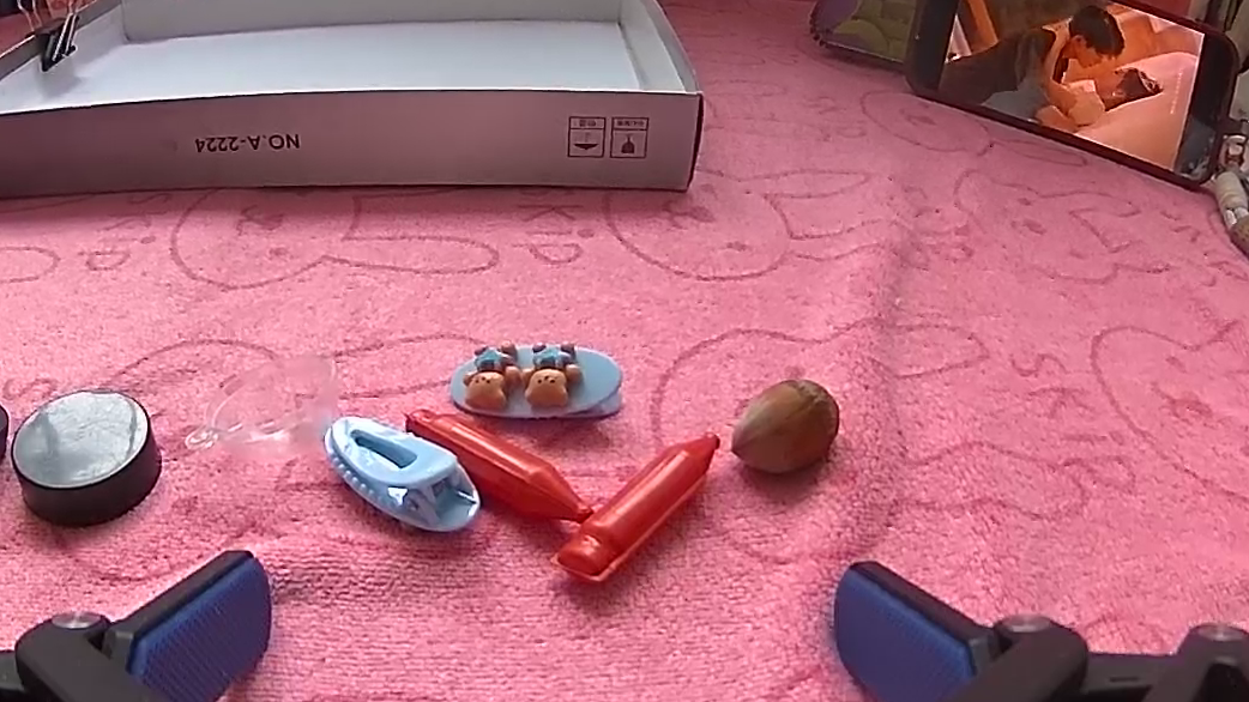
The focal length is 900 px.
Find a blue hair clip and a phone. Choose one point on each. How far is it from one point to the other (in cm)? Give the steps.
Blue hair clip: pixel (406, 477), depth: about 16.6 cm
Phone: pixel (1053, 54), depth: about 37.2 cm
Offset in the image plane: about 32.0 cm
Depth offset = 37.2 - 16.6 = 20.6 cm
Distance = sqrt(offset in the image plane^2 + depth offset^2) = sqrt(32.0^2 + 20.6^2) = 38.1 cm
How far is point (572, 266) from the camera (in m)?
0.260
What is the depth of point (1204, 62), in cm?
33.1
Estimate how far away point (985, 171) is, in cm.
33.9
